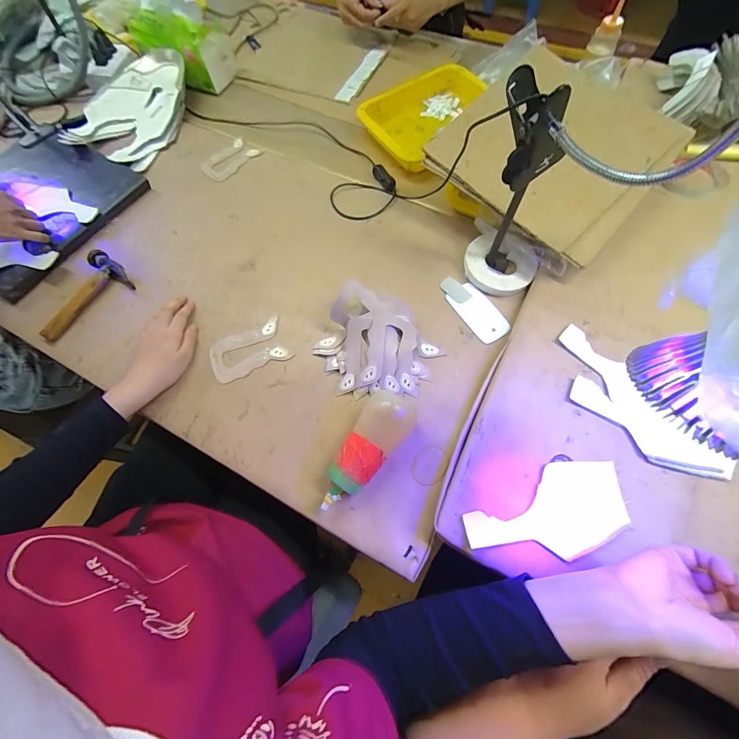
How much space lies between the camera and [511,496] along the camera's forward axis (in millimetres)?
382

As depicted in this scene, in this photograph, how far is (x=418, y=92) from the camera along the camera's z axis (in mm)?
673

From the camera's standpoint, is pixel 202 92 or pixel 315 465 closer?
pixel 315 465

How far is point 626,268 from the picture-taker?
0.51m

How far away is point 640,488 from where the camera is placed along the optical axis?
0.38 m

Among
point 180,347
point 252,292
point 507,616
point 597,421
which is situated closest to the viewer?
point 507,616

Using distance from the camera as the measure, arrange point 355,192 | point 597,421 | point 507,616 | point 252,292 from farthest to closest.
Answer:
point 355,192, point 252,292, point 597,421, point 507,616

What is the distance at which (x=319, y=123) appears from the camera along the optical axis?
69.3 centimetres

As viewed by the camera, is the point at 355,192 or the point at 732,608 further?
the point at 355,192

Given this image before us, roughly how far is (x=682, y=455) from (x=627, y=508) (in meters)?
0.09

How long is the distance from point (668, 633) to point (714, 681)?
192 mm

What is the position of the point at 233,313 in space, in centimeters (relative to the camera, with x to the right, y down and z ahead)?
(-21.0, -8.6, 52.1)

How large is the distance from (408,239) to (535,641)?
53.5 centimetres

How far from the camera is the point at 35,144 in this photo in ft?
2.14

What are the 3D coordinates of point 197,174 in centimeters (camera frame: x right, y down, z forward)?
(-32.4, -36.7, 63.2)

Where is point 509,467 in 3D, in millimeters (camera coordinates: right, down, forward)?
(164, 115, 396)

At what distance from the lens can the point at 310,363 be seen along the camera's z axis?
49.0 centimetres

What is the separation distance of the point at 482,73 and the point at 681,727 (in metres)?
1.02

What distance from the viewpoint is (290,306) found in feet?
1.70

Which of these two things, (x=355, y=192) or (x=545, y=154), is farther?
(x=355, y=192)

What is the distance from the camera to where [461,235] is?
0.56m

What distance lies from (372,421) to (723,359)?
0.31 metres

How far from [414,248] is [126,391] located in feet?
1.54
